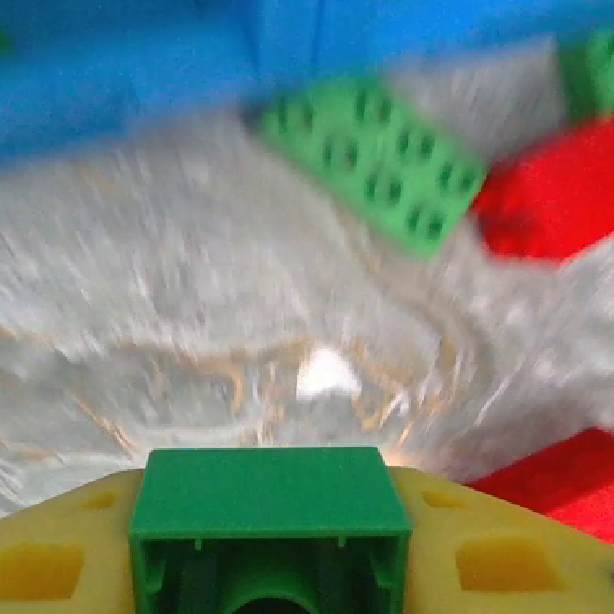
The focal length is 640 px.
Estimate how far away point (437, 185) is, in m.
0.185
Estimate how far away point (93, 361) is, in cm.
19.2
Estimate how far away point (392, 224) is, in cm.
18.4
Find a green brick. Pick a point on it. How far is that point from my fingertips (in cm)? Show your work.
Where the fingertips would meet: at (263, 510), depth ≈ 9.3 cm
Green brick: at (270, 553), depth ≈ 7.7 cm
Forward = object depth - fingertip depth = 7.7 - 9.3 = -1.6 cm
Right of the fingertips ≈ 0.1 cm
Down from the fingertips ≈ -0.1 cm
Straight-line distance = √(forward² + right² + down²) = √((-1.6)² + 0.1² + (-0.1)²) = 1.6 cm
